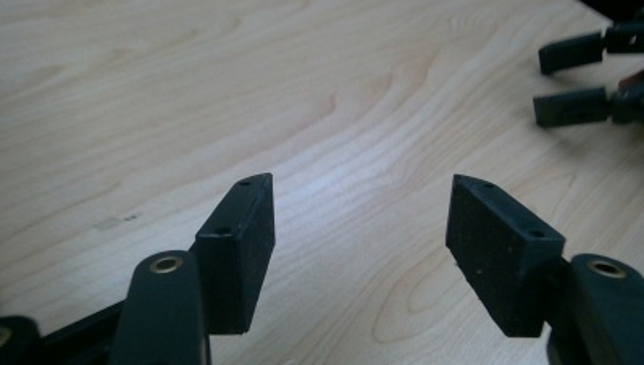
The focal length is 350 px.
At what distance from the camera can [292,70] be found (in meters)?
0.236

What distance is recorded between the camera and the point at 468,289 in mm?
170

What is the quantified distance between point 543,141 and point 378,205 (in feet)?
0.451

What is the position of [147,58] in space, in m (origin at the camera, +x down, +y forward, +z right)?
(-0.078, 0.221, -0.110)

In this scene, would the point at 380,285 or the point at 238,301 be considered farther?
the point at 380,285

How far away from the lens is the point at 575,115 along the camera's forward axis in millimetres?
221

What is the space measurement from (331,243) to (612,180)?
198 mm

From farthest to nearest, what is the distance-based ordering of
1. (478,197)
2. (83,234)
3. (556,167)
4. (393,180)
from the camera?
(556,167)
(393,180)
(83,234)
(478,197)

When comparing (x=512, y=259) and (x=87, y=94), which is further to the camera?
(x=87, y=94)

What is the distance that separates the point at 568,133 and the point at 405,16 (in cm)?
15.7

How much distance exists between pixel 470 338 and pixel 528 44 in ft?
0.879

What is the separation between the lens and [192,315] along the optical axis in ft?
0.185

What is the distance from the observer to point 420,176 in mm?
203

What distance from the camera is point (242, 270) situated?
0.244 ft

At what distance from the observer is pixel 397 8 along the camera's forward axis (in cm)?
30.0

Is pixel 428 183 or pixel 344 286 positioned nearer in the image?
pixel 344 286

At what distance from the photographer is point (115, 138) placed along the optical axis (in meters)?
0.186

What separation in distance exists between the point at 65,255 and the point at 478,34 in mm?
328

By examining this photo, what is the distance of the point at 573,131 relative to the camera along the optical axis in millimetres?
247

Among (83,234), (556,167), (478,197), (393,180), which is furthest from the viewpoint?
(556,167)

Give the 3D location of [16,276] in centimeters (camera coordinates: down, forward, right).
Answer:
(3.8, 14.3, -12.3)

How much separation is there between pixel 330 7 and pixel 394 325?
0.246 m

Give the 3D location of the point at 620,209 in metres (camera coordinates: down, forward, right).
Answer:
(0.017, 0.214, 0.187)
